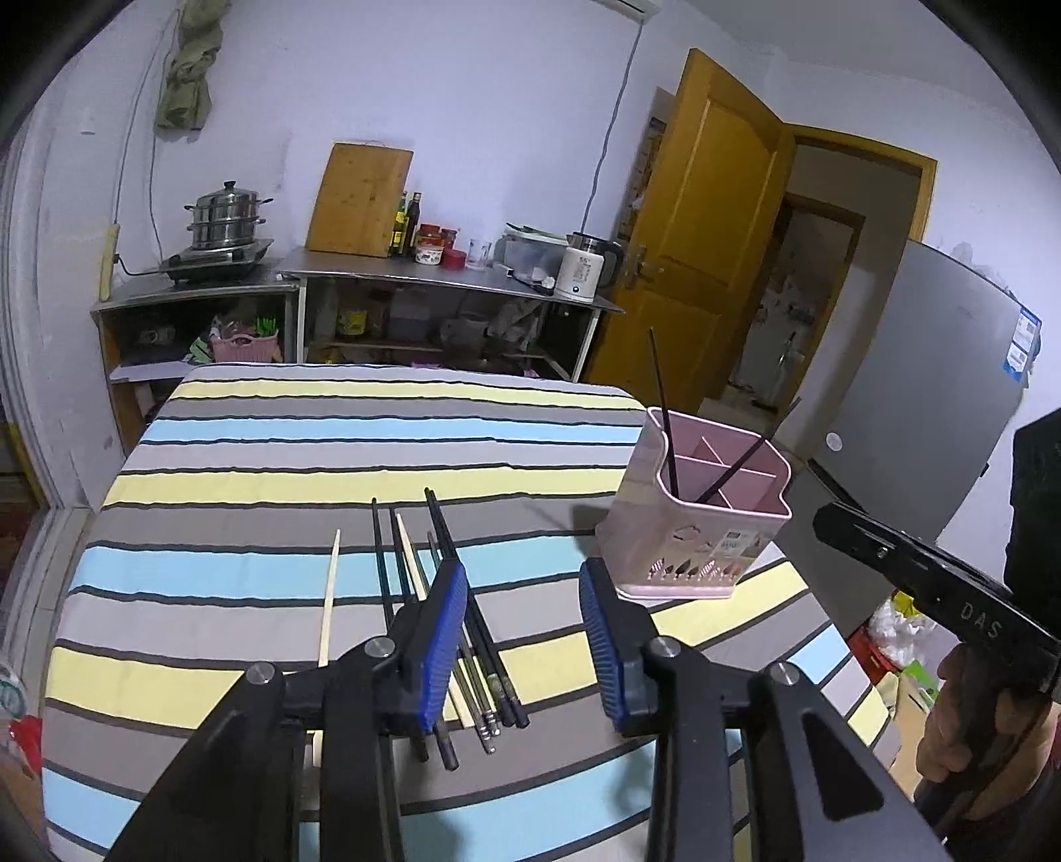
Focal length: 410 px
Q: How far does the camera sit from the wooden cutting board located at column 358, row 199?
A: Roughly 116.0 cm from the viewpoint.
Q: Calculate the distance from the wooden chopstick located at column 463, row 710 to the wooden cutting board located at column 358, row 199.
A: Straight line: 156.0 cm.
